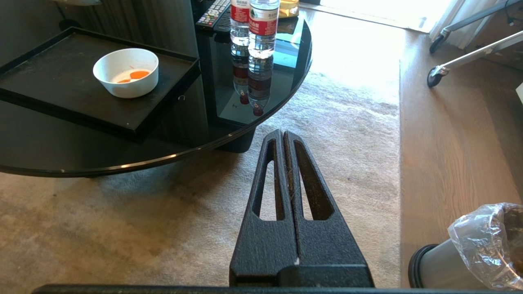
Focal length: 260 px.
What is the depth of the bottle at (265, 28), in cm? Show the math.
True size: about 6.0 cm
Edges: (249, 27), (276, 29)
Size in pixels = sqrt((276 - 249)^2 + (29 - 27)^2) = 27 px
Distance = focal length * true size / size in pixels = 260 * 6.0 / 27 = 57.8 cm
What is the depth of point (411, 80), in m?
1.382
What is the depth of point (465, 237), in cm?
54.2
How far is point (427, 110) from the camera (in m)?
1.240
